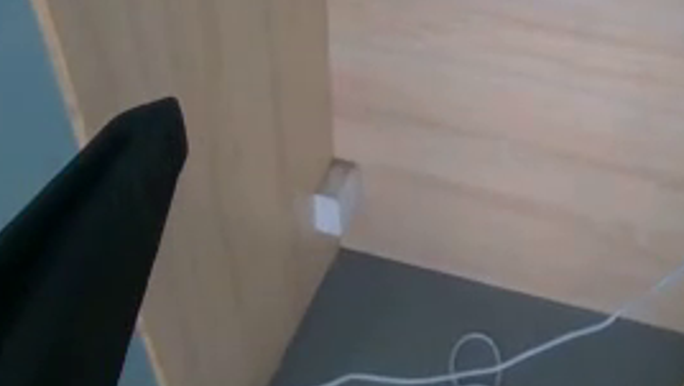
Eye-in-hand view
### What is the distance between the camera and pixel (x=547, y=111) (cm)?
Maybe 106.7 centimetres.

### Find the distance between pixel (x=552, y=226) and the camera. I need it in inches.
Depth: 47.7 inches.

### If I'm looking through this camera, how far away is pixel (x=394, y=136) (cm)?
Roughly 118.6 centimetres from the viewpoint.

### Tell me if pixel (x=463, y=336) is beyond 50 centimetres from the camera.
yes

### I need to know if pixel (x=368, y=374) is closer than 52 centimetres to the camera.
no

